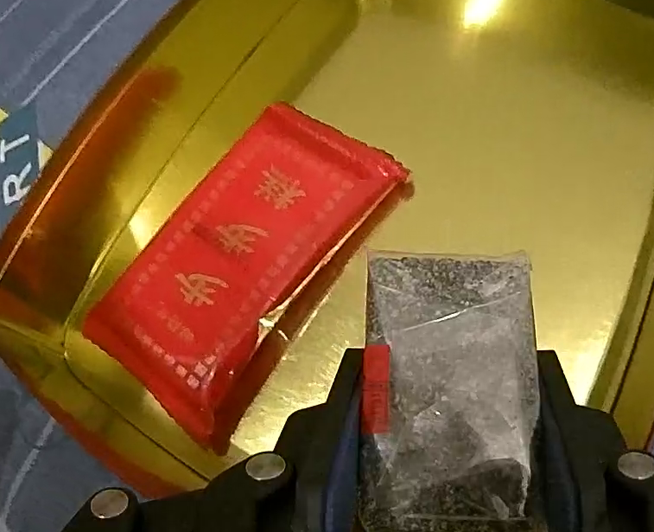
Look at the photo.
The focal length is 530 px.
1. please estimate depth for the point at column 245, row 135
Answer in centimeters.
About 18.1 centimeters.
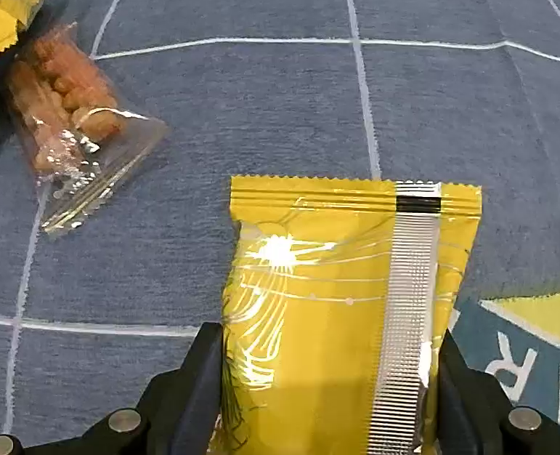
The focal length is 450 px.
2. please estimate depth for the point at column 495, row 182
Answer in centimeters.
About 14.9 centimeters.
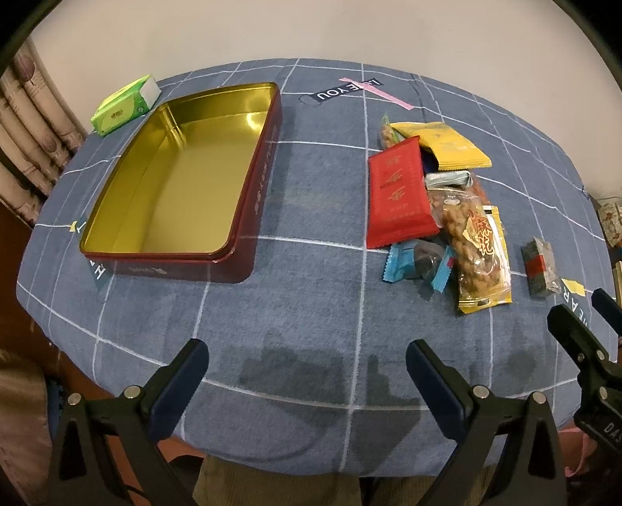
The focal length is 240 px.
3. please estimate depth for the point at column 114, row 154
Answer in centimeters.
About 27.6 centimeters.
